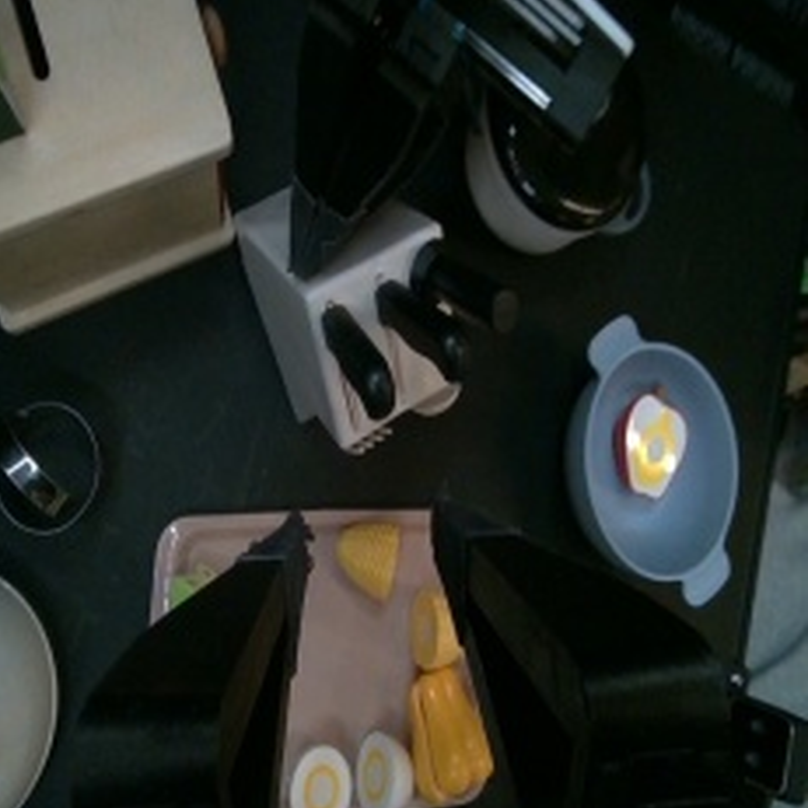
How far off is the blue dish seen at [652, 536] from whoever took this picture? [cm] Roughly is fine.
Looking through the camera, the blue dish seen at [652, 536] is about 43 cm away.

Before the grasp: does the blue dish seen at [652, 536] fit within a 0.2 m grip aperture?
Yes.

